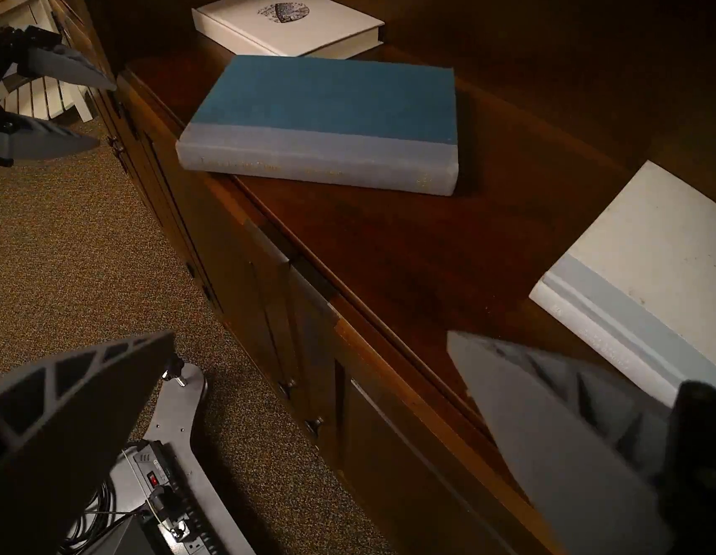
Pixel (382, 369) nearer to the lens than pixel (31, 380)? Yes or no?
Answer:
no
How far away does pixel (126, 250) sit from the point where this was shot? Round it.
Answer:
49 in
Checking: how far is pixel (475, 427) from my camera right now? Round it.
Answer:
10 in
